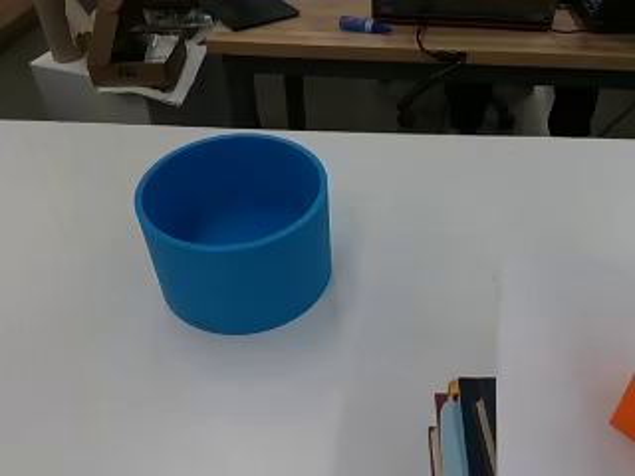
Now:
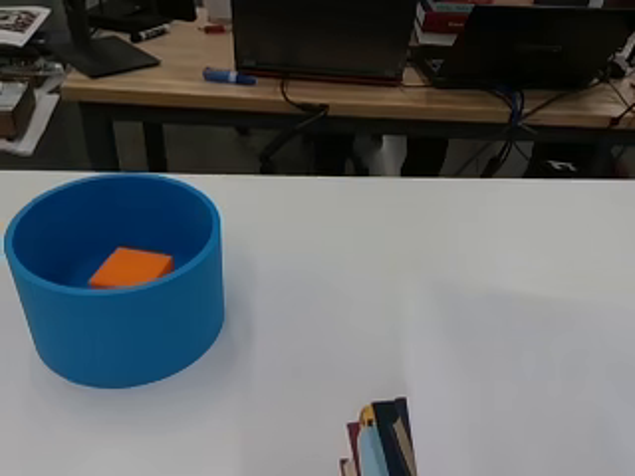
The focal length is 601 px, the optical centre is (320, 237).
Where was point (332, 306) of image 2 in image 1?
[440, 272]
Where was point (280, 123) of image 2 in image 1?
[415, 74]
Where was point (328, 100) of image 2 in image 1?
[467, 47]
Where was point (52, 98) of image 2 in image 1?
[201, 49]
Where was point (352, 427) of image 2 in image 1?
[438, 398]
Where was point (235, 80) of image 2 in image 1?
[371, 29]
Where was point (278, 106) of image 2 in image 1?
[414, 55]
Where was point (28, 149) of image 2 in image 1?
[179, 100]
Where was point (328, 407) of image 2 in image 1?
[425, 374]
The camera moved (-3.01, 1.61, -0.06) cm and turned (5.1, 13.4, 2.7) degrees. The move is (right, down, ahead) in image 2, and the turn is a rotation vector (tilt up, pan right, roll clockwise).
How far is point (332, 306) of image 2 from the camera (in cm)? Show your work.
Same point in image 1: (440, 272)
Lens distortion: small
Corrected for the turn = (440, 272) rotated by (-5.1, -13.4, -2.7) degrees = (301, 323)
Shift in x = 301 − 332 = -31 px
Pixels from centre = 301 − 320 = -19 px
Depth = (focal length × move right − pixels from centre × move ahead) / shift = (601 × (-3.01) − (-19) × (-0.06)) / (-31) = (-1809.01 − 1.14) / (-31) = -1810.15 / (-31) = 58.4 cm
